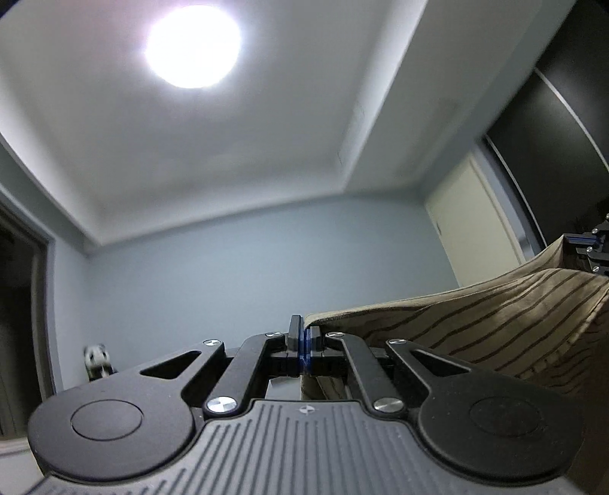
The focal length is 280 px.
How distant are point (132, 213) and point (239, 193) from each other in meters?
0.894

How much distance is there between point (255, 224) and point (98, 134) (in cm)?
132.2

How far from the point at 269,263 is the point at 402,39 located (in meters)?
1.699

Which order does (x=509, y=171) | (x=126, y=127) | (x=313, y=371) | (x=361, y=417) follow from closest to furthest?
(x=361, y=417), (x=313, y=371), (x=126, y=127), (x=509, y=171)

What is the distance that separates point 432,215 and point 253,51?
82.57 inches

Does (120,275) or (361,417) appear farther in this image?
(120,275)

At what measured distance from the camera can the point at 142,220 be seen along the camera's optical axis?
1981 millimetres

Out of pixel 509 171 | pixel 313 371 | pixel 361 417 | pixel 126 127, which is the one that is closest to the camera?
pixel 361 417

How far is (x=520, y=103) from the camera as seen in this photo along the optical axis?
53.24 inches

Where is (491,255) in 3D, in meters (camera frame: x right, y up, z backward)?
(1.488, 0.137, -1.913)

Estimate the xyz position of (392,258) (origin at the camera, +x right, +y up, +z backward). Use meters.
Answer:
(0.714, 0.110, -2.205)

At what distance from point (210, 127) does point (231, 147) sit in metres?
0.249

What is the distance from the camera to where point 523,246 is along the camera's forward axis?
1.642 metres

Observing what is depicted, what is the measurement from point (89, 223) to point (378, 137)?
2178mm

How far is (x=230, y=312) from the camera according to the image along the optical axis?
1859 millimetres

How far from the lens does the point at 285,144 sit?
1941 mm

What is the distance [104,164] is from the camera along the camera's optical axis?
1.481 m

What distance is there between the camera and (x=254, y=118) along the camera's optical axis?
1645 mm

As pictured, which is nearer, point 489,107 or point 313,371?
point 313,371

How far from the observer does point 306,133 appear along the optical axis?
1.899 meters

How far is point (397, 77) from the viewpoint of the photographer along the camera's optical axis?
1.326 meters

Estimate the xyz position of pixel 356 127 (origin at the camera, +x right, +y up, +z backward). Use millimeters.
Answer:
(394, 1053, -1881)

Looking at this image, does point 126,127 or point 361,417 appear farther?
point 126,127
